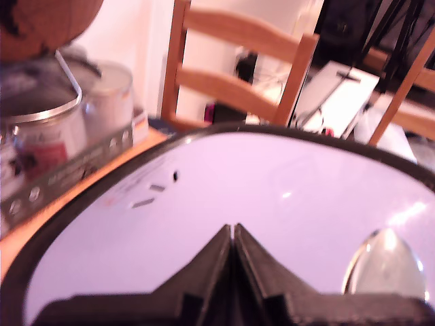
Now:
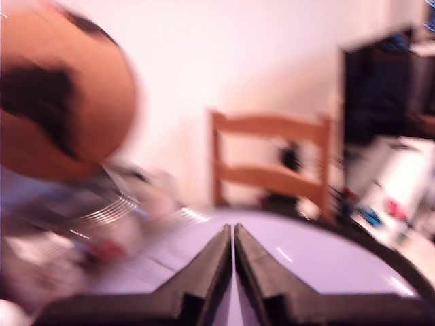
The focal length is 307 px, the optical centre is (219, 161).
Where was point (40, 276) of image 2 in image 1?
out of view
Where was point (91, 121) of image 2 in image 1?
out of view
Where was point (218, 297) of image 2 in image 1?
on the gripper
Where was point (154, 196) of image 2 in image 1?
[106, 93]
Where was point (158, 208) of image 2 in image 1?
[110, 108]
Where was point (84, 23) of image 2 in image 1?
out of view
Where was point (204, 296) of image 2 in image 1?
on the gripper
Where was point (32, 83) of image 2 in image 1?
out of view
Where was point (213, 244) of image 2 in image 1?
on the gripper
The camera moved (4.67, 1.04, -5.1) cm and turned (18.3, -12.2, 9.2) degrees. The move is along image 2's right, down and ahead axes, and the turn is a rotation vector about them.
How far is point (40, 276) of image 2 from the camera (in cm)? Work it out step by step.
In image 1: out of view, so can't triangulate
Depth ≈ 40.1 cm
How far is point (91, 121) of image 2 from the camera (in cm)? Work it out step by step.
In image 1: out of view, so can't triangulate
Depth ≈ 40.7 cm
